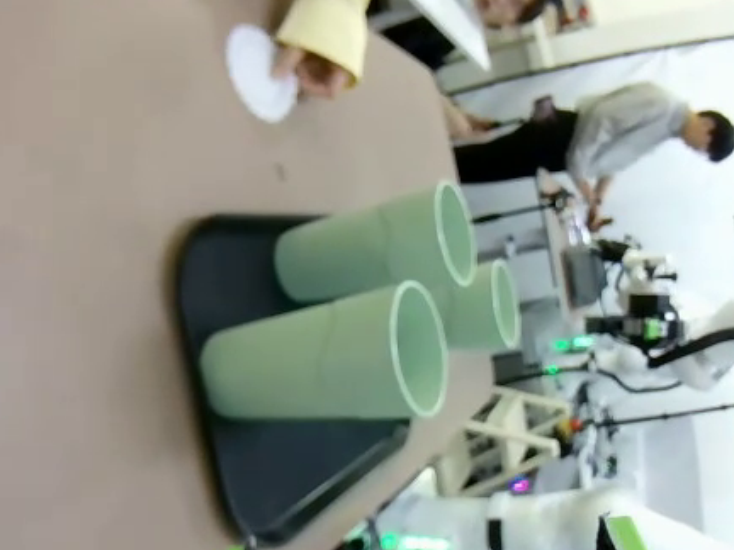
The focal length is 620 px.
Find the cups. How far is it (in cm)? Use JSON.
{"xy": [330, 348], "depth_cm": 37.6}
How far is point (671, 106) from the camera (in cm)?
193.9
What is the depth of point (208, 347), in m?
0.436
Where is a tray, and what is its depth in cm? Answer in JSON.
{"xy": [281, 474], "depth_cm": 50.0}
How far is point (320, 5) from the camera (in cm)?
56.4
